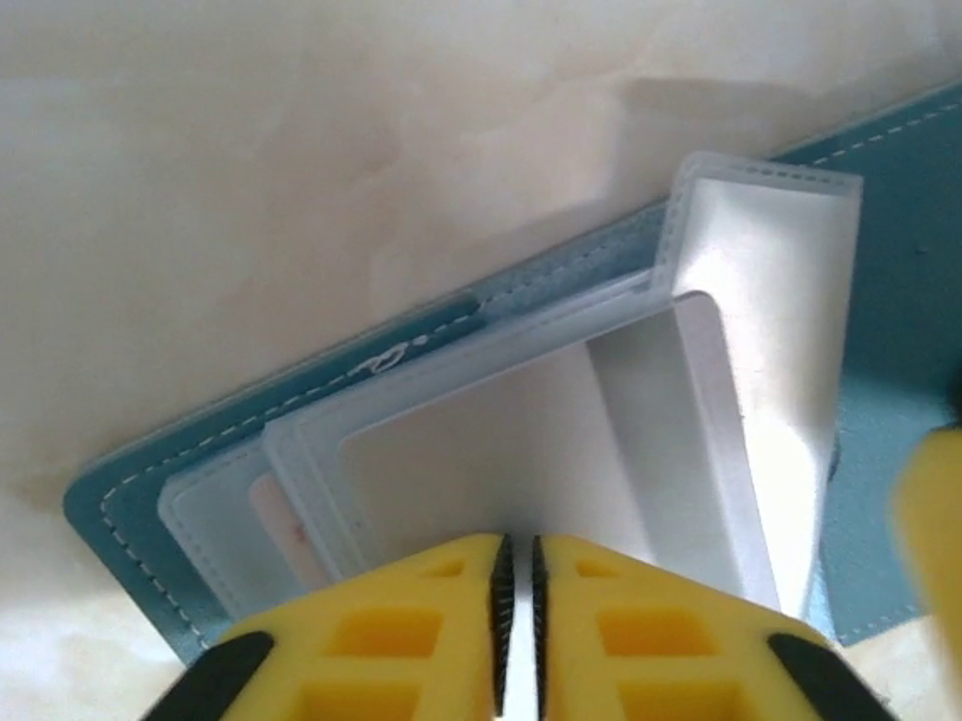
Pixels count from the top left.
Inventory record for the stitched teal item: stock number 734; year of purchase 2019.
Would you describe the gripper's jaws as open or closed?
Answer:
The gripper's jaws are closed, or very nearly so.
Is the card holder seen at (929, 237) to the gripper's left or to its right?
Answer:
Easy: right.
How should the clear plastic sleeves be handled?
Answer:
They should be turned gently by their edges so that the thin plastic and its seams do not tear.
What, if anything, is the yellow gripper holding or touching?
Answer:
Possibly a clear plastic sleeve.
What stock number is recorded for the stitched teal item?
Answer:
The recorded stock number is 734.
